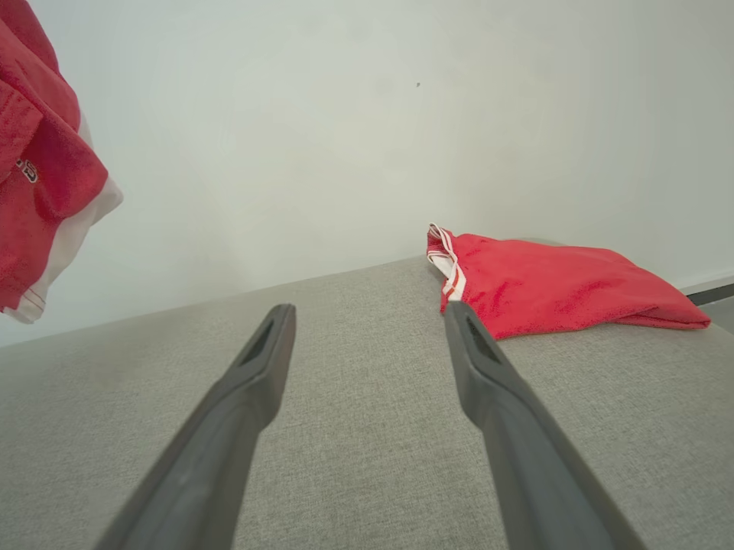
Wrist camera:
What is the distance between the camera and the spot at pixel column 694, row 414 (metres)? 0.208 metres.
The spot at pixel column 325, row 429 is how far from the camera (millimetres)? 237 millimetres.
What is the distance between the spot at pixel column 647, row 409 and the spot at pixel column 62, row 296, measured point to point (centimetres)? 78.0 centimetres.
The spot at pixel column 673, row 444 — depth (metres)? 0.194 metres.
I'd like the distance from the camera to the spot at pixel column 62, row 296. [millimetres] 616 millimetres.
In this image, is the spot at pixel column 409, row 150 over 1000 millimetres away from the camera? No.
